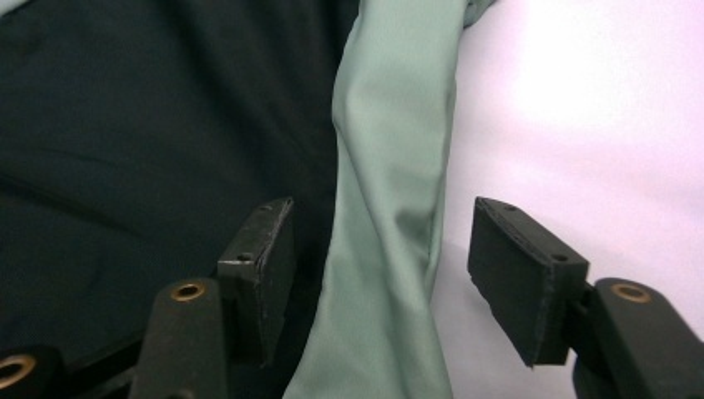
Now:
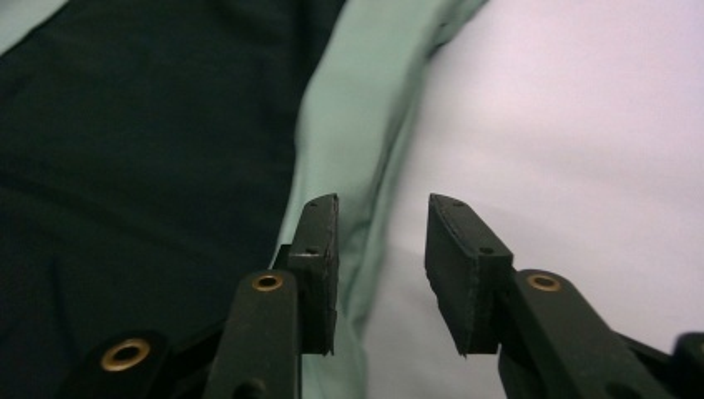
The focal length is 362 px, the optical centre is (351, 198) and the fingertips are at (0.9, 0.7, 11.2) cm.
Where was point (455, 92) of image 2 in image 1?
[485, 85]
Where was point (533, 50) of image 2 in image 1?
[564, 43]
